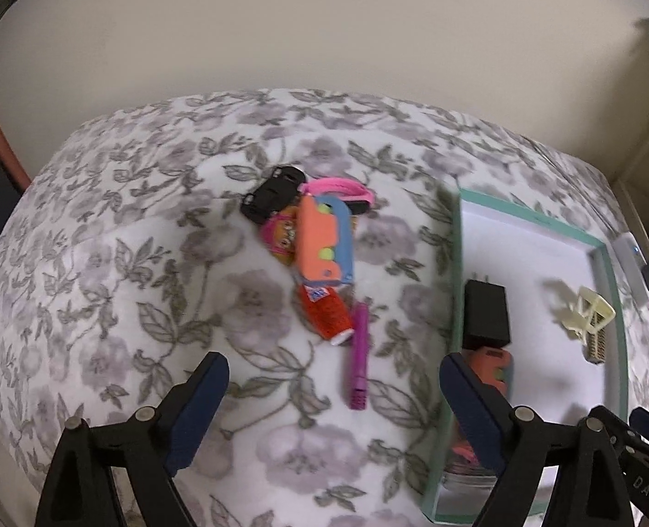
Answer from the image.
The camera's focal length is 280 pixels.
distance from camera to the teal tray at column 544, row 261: 0.242 m.
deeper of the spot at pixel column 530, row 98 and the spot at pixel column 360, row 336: The spot at pixel column 530, row 98.
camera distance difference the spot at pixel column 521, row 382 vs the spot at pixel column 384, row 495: 0.033 m.
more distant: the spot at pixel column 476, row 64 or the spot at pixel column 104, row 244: The spot at pixel column 476, row 64.
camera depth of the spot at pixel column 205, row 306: 0.228 m.
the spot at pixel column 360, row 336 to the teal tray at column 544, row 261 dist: 0.228 m.
